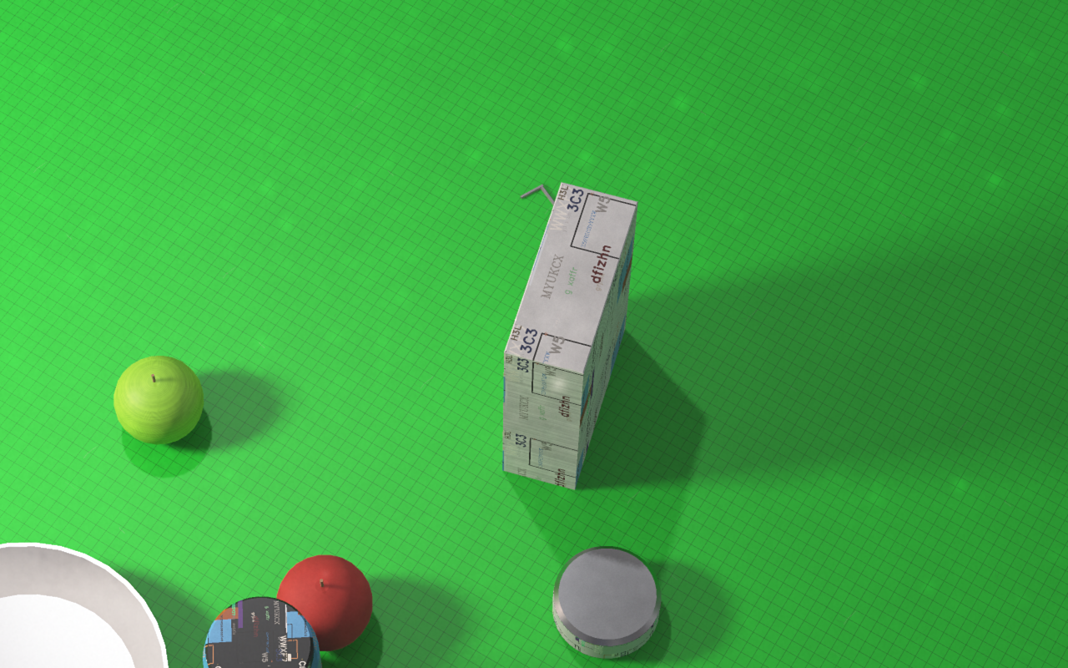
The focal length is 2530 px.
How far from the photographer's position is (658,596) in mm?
1989

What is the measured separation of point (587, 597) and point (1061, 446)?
0.424 m

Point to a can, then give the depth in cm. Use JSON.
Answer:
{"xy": [607, 602], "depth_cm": 198.4}

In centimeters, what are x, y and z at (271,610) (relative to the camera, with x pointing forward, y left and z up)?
(187.7, 19.4, -20.5)

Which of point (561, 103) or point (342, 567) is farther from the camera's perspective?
point (561, 103)

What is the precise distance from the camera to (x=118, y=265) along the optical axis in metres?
2.161

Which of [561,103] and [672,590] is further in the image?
[561,103]

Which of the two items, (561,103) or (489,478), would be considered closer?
(489,478)

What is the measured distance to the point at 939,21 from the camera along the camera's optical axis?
2297 millimetres

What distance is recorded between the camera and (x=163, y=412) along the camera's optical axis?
2030mm

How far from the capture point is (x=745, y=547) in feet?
6.713

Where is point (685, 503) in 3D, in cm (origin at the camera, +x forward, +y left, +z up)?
(206.4, -12.3, -13.8)

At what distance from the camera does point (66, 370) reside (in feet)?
6.930

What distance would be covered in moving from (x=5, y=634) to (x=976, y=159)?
3.031ft

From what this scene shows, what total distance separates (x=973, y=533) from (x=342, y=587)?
516 millimetres

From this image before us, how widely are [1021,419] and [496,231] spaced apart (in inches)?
18.60

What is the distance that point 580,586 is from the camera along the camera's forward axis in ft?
6.528

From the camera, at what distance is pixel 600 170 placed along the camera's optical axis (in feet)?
7.266
